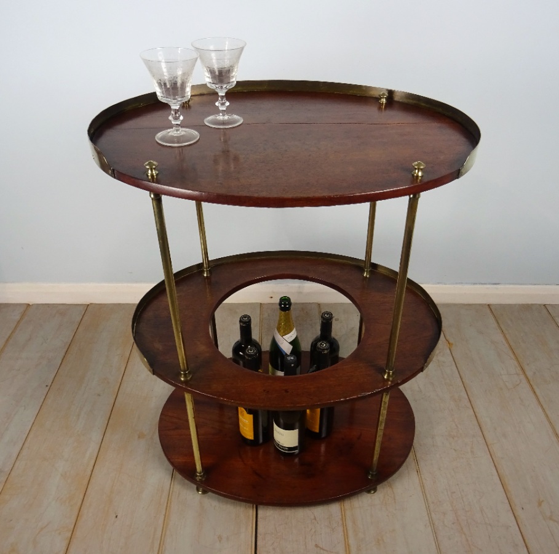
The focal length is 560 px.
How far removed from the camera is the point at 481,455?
4.99ft

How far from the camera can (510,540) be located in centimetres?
131

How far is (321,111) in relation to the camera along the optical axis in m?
1.27

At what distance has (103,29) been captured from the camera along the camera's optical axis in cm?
162

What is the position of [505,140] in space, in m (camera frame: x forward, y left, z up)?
(1.78, -0.72, 0.44)

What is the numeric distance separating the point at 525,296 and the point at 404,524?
1108 mm

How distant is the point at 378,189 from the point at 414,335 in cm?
53

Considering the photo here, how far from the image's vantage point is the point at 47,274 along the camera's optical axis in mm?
2086

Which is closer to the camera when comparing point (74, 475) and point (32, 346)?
point (74, 475)

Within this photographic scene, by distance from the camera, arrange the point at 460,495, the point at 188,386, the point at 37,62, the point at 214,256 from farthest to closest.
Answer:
1. the point at 214,256
2. the point at 37,62
3. the point at 460,495
4. the point at 188,386

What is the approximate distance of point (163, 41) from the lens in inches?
64.1

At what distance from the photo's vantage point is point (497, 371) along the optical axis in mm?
1798

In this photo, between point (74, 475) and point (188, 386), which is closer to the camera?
point (188, 386)

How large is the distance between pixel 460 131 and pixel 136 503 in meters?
1.17

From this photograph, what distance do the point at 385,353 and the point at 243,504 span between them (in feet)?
1.76

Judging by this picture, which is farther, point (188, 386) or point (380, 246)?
point (380, 246)

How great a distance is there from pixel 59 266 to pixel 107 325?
29 cm

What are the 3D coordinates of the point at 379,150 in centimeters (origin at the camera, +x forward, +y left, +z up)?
(106, -19, 24)

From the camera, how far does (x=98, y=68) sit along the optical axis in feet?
5.48

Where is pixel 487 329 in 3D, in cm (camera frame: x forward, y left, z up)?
(198, -74, -19)

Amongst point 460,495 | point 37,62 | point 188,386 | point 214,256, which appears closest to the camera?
point 188,386

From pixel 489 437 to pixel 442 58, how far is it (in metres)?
1.11

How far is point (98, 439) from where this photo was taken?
5.16 ft
